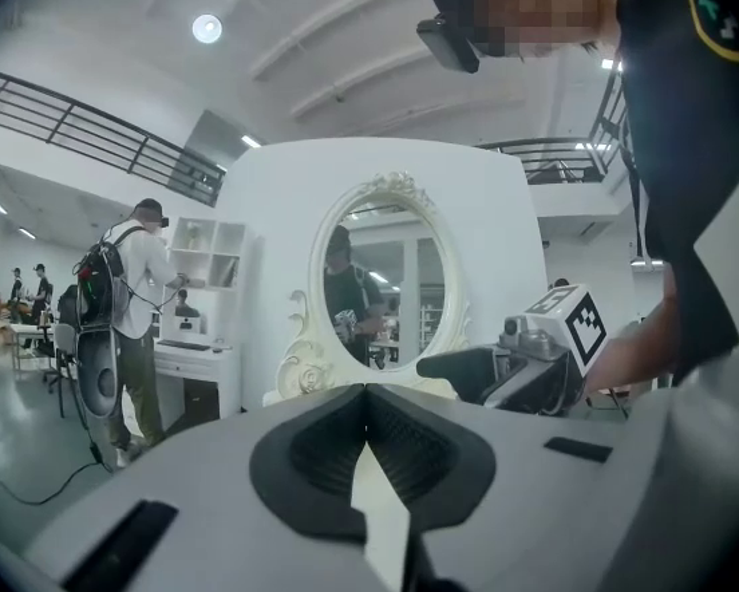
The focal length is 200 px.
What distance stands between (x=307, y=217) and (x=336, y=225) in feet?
4.508

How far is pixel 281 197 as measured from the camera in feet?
6.704

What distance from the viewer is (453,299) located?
2.625 ft

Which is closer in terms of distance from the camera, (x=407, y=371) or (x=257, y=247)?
(x=407, y=371)

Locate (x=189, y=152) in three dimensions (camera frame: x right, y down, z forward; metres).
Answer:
(-3.356, -2.705, 2.440)

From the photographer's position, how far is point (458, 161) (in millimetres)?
1201

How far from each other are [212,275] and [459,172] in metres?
2.220

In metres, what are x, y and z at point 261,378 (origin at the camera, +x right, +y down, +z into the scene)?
(-1.013, 0.793, 1.697)

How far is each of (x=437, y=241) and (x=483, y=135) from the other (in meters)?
4.722

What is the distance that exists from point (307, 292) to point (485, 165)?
4.660 ft

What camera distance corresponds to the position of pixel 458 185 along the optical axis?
1179 mm

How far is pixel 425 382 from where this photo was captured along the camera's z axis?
685mm

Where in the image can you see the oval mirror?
[383,279]

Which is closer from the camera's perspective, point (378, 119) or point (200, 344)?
point (200, 344)

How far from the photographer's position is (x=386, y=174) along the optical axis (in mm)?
693

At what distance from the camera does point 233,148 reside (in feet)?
11.553

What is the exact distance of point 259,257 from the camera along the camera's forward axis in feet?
6.589

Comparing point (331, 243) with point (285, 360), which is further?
point (331, 243)
